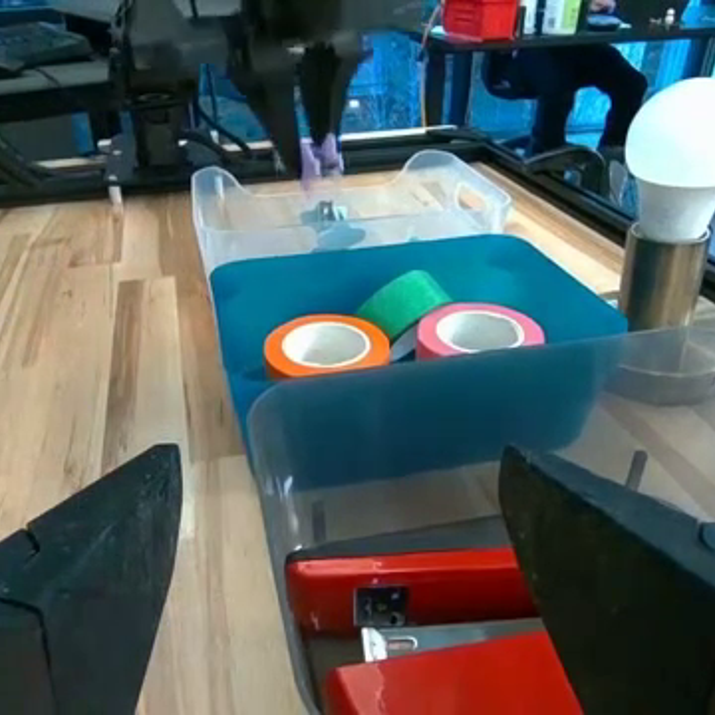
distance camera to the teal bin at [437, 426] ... 0.279 metres
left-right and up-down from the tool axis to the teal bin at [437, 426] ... Right by 0.053 metres, down by 0.071 metres
